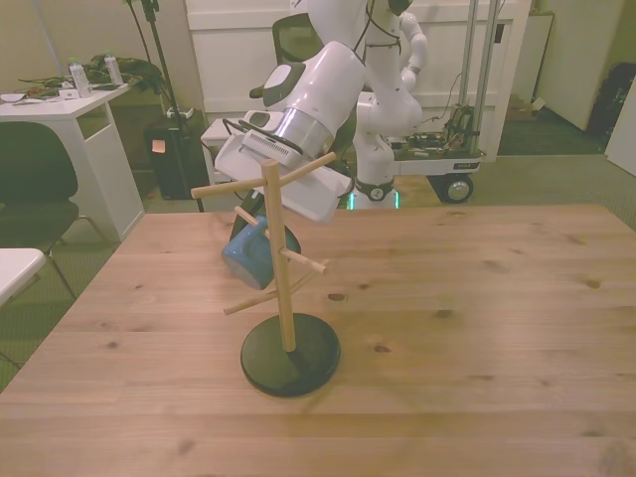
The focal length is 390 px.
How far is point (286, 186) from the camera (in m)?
0.56
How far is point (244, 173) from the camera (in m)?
0.58
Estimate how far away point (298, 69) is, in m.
0.59
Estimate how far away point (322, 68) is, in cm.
55.9
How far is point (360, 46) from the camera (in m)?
0.72
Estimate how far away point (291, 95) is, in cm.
58.9
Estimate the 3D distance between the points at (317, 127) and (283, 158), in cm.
6.6
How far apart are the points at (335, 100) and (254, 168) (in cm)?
15.1
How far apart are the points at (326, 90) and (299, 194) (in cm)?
15.1
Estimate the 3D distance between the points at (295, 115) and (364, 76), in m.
0.13
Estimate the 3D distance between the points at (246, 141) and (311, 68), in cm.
14.3
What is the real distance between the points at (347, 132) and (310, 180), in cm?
17.4
